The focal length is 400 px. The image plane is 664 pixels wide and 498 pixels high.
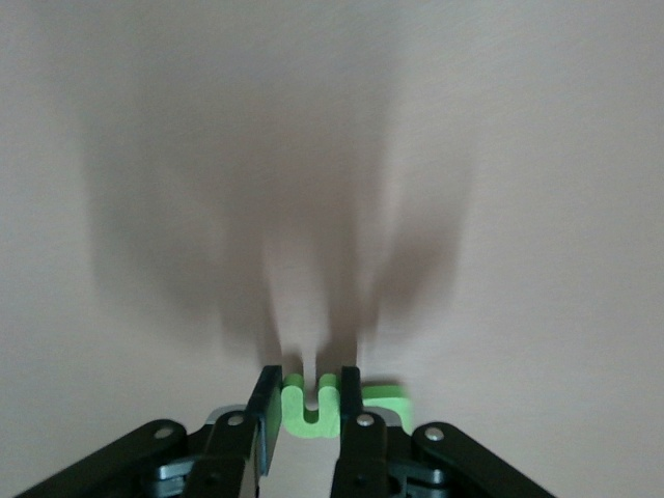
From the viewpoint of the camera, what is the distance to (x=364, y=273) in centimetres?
14.7

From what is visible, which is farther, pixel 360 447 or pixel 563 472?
pixel 563 472

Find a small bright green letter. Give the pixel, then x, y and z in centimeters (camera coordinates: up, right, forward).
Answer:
(312, 427), at (-6.5, -0.8, 15.0)

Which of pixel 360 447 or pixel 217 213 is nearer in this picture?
pixel 360 447

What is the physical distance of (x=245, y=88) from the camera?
0.13m

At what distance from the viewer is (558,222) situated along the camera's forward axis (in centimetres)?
14.1

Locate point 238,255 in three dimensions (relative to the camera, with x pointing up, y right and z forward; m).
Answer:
(-0.001, -0.035, 0.146)

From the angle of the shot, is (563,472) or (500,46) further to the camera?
(563,472)

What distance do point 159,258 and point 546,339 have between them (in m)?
0.15

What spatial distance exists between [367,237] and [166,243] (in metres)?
0.07

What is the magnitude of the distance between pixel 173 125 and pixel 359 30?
0.07 metres

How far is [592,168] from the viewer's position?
5.35 inches

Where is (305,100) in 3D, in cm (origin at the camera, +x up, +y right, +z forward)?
(5.0, -1.0, 13.1)

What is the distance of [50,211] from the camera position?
141mm

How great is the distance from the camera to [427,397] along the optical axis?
6.38 inches

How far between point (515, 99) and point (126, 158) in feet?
0.43

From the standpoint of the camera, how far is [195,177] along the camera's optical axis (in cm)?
13.8

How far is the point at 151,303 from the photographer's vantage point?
0.496ft
